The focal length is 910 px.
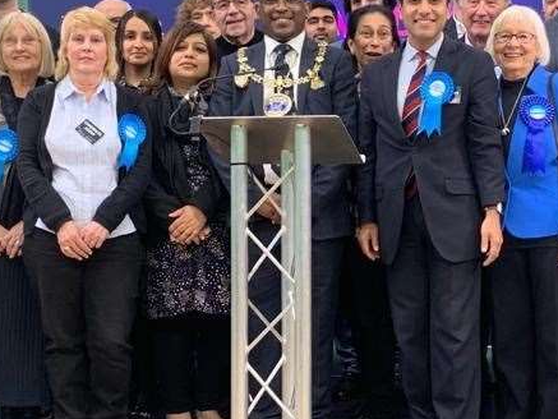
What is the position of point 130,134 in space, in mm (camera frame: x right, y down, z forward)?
(-462, -235, 2880)

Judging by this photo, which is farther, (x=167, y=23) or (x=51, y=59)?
(x=167, y=23)

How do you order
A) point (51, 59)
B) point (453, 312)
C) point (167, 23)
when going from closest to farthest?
point (453, 312) < point (51, 59) < point (167, 23)

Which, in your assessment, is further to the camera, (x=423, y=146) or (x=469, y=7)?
(x=469, y=7)

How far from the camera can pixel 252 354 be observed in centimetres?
296

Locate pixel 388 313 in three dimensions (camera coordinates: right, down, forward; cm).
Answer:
(39, 36, 318)

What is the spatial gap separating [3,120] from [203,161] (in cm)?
66

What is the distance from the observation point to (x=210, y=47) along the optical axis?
3.13 m

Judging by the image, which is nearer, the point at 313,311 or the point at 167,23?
the point at 313,311

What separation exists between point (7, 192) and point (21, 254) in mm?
215

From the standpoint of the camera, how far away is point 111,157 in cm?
285

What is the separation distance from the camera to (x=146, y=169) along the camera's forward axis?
2886 millimetres

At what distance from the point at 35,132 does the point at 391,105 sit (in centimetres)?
111

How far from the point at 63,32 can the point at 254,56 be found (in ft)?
1.98

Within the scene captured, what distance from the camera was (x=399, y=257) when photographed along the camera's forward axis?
271 centimetres

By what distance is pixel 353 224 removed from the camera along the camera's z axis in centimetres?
291

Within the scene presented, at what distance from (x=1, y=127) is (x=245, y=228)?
41.6 inches

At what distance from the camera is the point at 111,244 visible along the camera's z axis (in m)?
2.84

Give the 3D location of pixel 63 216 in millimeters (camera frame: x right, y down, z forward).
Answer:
(-643, 20, 2769)

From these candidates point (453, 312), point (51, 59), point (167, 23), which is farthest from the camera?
point (167, 23)

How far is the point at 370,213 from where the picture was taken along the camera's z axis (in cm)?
279

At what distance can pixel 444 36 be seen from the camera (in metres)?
2.75

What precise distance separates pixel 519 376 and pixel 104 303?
4.20ft
